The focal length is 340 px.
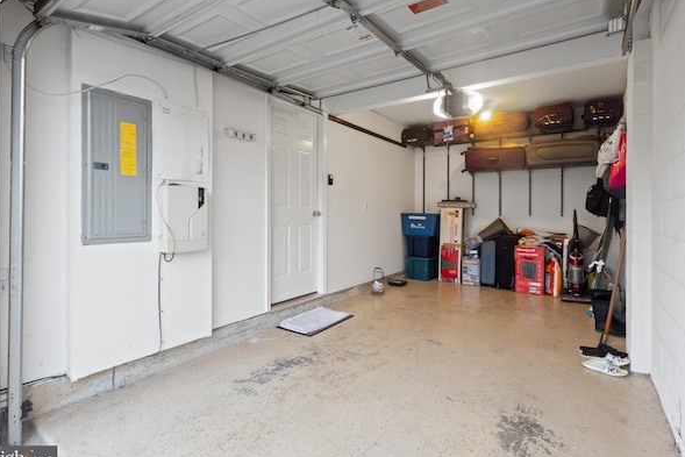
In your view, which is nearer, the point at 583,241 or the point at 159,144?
the point at 159,144

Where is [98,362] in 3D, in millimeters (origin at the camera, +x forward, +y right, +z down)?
(2277, -1614, 884)

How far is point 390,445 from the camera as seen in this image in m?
1.71

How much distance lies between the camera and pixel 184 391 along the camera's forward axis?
2.30 m

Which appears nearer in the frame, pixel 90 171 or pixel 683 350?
pixel 683 350

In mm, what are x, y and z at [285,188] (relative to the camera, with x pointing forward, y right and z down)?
(3867, -649, -454)

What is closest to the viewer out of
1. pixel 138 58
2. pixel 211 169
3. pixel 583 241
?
pixel 138 58

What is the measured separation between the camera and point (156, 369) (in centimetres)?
261

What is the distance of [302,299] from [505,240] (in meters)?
3.26

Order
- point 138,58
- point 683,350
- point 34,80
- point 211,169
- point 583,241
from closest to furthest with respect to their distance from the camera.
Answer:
point 683,350 → point 34,80 → point 138,58 → point 211,169 → point 583,241

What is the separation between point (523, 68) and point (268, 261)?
3009mm

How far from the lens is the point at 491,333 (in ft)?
10.8

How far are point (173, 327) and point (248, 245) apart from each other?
3.21 feet

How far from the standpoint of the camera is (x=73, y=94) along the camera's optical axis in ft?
7.10

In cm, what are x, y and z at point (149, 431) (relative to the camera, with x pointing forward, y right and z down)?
(187, -105, 111)

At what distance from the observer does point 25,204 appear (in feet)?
6.61

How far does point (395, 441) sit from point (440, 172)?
17.2 feet

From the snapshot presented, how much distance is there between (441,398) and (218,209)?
2.33 m

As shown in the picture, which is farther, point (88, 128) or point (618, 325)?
point (618, 325)

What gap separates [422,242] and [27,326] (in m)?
5.02

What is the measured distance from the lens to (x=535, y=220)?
5.47 m

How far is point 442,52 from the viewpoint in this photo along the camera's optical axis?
291cm

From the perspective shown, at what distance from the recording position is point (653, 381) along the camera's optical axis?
225 centimetres
